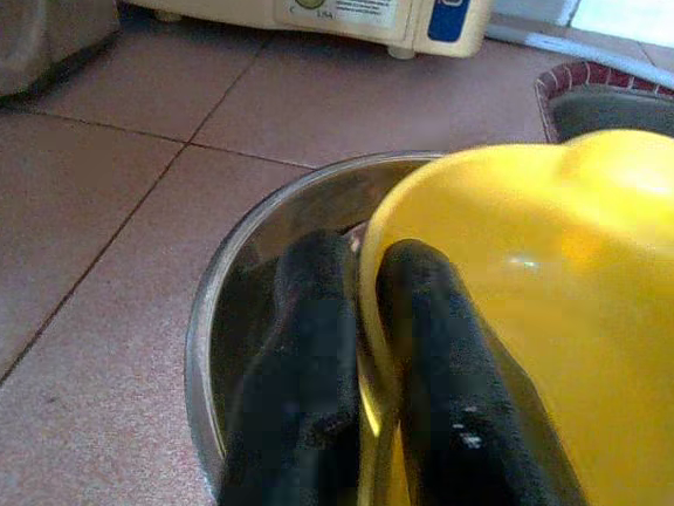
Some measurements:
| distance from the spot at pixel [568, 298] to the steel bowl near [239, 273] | 11 cm |
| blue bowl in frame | no |
